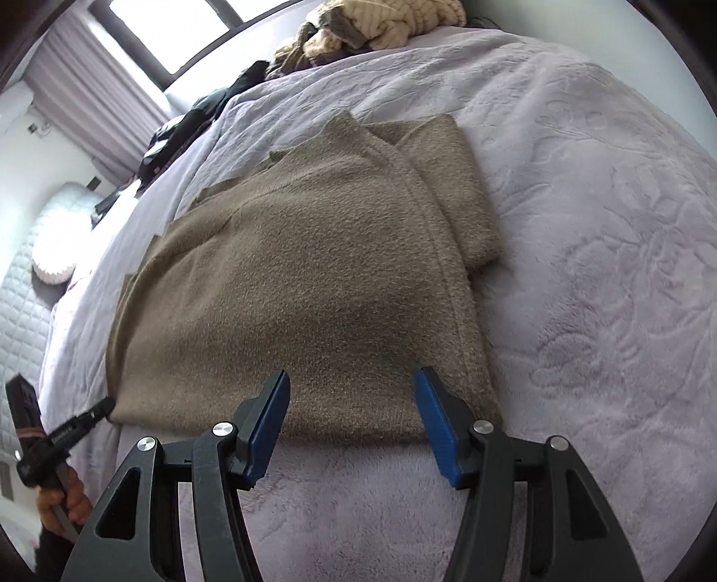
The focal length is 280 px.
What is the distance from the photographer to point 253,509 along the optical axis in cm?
10.6

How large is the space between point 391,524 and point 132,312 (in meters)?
0.339

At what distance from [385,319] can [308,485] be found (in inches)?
3.39

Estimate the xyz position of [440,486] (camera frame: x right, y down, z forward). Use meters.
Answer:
(0.032, 0.065, 0.081)

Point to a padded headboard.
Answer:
[27,278]

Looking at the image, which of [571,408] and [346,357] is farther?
[346,357]

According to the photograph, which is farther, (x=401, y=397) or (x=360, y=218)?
(x=360, y=218)

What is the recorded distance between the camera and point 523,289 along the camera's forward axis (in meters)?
0.108

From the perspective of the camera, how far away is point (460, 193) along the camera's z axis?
0.141 meters

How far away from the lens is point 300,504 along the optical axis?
0.098m

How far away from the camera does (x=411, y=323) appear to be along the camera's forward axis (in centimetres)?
12.3

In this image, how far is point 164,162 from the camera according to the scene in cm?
60.0

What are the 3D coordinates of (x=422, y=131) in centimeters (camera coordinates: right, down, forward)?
(5.5, -13.7, 18.0)

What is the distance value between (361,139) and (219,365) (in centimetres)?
21.4

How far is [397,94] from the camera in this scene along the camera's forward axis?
0.233 meters

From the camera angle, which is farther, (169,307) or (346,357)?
(169,307)

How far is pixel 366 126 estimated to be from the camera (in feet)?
0.734

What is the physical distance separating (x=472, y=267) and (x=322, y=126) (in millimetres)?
259
